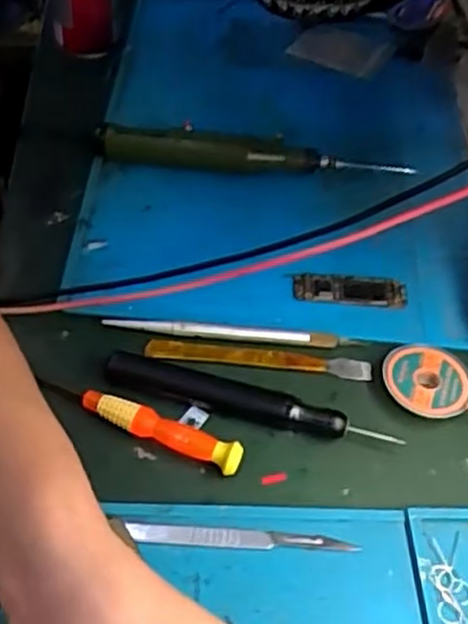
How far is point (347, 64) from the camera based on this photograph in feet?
1.856

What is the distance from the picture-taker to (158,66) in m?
0.551

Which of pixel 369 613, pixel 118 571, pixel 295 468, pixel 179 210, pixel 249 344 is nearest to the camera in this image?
pixel 118 571

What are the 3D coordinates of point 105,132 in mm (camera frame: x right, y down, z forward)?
(-84, -118, 465)

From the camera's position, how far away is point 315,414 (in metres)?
0.360

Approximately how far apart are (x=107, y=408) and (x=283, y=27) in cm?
38.0

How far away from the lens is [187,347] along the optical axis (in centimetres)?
38.8

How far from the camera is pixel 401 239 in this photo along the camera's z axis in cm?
45.2

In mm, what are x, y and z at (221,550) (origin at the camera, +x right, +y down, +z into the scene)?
(-6, 108, 319)

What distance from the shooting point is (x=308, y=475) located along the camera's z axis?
1.158 ft

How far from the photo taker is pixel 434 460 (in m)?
0.358

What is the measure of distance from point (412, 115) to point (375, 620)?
1.184 feet

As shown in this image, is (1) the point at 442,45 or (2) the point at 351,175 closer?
(2) the point at 351,175

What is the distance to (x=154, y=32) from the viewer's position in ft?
1.867

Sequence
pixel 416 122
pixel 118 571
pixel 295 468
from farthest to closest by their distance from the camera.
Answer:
pixel 416 122 → pixel 295 468 → pixel 118 571

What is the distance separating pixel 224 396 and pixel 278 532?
0.235 ft

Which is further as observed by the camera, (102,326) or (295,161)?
(295,161)

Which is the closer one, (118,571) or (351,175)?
(118,571)

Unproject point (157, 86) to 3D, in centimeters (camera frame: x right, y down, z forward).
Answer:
(-5.9, -17.1, 53.9)

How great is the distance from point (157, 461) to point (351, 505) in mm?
96

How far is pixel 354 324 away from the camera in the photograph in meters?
0.406

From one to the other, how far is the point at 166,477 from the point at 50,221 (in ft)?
0.625

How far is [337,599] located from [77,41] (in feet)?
1.506
